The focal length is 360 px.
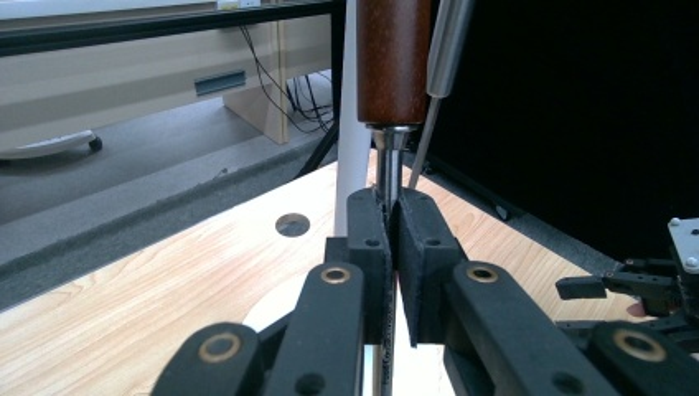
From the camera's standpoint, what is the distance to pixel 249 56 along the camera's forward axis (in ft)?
4.647

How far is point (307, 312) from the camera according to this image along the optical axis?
61 millimetres

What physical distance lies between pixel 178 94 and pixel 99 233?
57.0cm

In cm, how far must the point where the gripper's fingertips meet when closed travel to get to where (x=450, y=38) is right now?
7.6

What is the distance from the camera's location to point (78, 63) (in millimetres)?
1073

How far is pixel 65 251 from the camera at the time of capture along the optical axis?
1.191 m

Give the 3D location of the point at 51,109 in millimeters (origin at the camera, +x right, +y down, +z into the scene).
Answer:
(-914, -271, 1088)

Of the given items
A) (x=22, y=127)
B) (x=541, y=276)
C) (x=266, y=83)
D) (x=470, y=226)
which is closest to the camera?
(x=541, y=276)

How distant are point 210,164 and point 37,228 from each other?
64.2 cm

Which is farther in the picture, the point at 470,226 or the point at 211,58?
the point at 211,58

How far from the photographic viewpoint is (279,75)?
5.057 feet

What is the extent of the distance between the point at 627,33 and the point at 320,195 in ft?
2.892

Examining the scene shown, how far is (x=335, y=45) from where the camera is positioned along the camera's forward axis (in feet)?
4.562

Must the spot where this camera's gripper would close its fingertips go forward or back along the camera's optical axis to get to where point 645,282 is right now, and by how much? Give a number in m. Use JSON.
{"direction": "forward", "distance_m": 0.194}

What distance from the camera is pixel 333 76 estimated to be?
152.6cm

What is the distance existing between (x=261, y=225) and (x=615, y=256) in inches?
45.83

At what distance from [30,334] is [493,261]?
540 mm

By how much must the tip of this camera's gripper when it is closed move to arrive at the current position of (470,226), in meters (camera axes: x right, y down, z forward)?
(0.172, 0.036, 0.425)

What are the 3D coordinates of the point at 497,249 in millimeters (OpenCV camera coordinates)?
(207, 73, 504)

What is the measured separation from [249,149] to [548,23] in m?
1.275

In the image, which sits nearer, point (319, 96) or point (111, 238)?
point (111, 238)

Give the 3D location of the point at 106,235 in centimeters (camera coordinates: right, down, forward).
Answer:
(-86.2, 13.0, 125.7)

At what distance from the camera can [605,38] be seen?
903 mm

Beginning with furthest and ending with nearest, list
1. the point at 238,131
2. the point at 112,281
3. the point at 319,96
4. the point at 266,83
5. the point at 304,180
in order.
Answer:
the point at 319,96
the point at 238,131
the point at 266,83
the point at 304,180
the point at 112,281

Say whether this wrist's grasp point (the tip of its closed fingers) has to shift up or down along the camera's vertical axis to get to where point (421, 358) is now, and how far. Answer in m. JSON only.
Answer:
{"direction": "down", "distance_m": 0.156}

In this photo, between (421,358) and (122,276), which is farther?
(122,276)

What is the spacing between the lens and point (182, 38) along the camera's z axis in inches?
48.23
